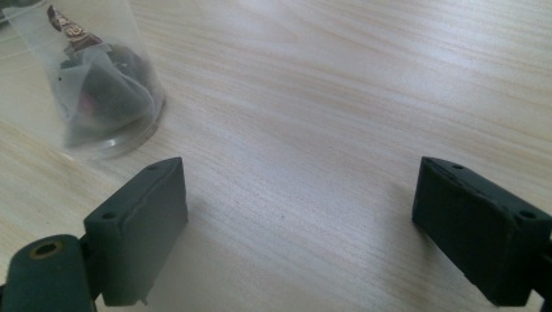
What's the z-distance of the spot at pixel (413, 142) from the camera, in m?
Roughly 0.124 meters from the viewpoint.
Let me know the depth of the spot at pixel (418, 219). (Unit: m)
Its depth is about 0.105 meters.
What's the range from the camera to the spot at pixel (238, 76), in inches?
5.7 inches from the camera.
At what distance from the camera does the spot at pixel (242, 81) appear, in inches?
The depth is 5.6 inches.
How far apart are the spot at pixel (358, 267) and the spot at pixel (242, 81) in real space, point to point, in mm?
About 99 millimeters apart.
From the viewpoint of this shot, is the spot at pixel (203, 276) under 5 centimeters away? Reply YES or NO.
NO
